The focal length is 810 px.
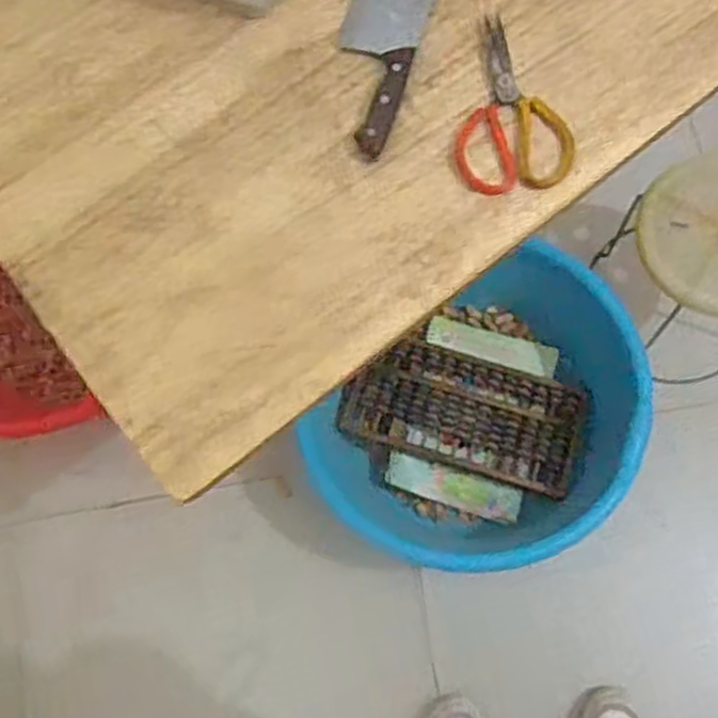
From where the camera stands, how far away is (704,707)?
116.6 cm

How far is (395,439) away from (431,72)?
0.541 m

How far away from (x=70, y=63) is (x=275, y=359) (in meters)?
0.393

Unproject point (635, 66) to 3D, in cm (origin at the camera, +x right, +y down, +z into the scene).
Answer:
(28.1, -29.6, 80.2)

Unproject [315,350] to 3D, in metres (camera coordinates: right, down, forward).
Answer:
(-0.039, -0.008, 0.758)

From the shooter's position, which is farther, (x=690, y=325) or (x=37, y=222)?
(x=690, y=325)

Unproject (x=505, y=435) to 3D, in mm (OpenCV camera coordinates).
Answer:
(217, 113, 1171)

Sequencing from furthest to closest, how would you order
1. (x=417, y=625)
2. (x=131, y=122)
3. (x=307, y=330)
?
1. (x=417, y=625)
2. (x=131, y=122)
3. (x=307, y=330)

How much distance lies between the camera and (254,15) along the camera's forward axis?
2.867 ft

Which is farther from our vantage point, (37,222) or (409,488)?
(409,488)

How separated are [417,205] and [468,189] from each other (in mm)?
52

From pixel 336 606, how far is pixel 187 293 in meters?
0.600

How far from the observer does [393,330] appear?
76.1 cm

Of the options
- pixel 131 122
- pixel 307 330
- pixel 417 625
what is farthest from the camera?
pixel 417 625

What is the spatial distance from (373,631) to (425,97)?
0.741 metres

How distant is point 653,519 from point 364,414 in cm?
48.8

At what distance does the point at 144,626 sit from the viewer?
1211 millimetres

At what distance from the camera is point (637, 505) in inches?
49.03

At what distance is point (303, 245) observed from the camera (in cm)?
79.0

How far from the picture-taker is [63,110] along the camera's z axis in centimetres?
85.0

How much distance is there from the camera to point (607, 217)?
4.293 ft

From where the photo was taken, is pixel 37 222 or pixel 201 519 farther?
pixel 201 519

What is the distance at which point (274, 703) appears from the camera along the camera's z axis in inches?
46.53
